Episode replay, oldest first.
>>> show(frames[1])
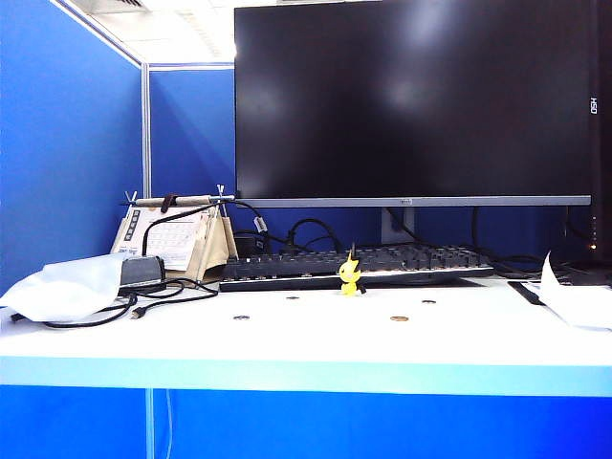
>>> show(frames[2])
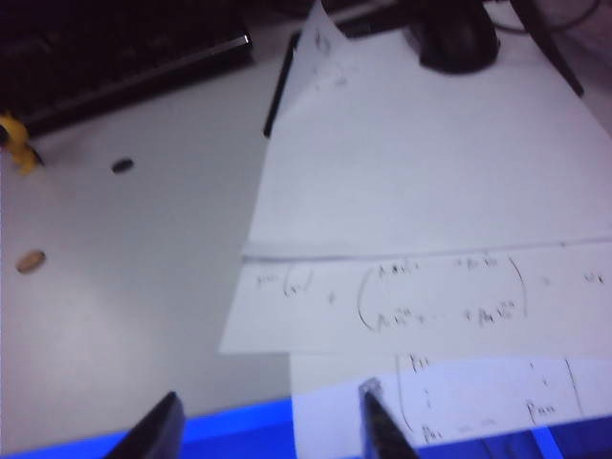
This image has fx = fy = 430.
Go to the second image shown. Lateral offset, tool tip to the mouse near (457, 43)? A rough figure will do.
Right 128 millimetres.
